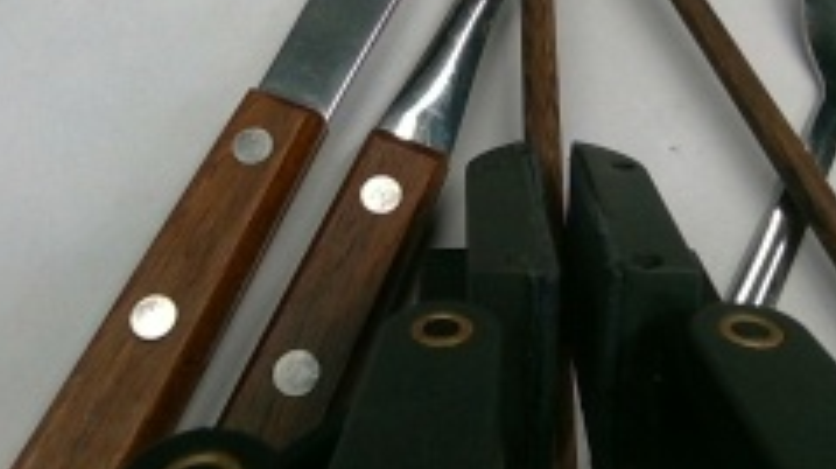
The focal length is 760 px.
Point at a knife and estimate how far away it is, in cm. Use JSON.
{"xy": [113, 411], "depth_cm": 9.4}
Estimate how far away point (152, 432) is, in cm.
9.5
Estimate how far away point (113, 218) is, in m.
0.114
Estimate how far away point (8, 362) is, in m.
0.104
